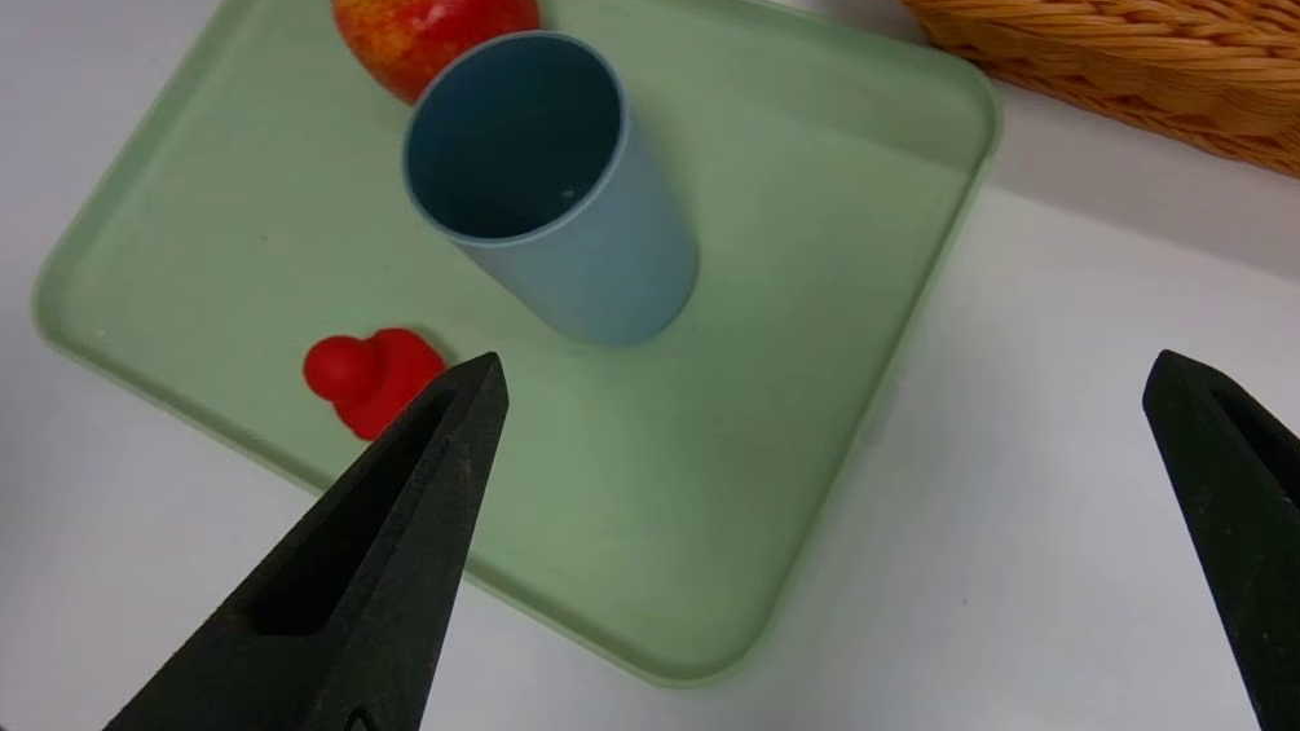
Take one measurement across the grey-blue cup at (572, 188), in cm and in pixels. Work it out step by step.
Physical size ≈ 11.4 cm
Opposite edges: (441, 73), (690, 292)
Apparent size = sqrt((690 - 441)^2 + (292 - 73)^2) = 332 px
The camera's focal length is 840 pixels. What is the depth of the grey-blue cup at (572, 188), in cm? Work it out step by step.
Depth = focal length * physical size / apparent size = 840 * 11.4 / 332 = 28.8 cm
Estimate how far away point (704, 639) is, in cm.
30.2
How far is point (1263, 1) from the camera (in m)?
0.325
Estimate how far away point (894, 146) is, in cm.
34.2
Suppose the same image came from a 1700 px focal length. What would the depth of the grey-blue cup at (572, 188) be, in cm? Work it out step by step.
Depth = focal length * physical size / apparent size = 1700 * 11.4 / 332 = 58.4 cm
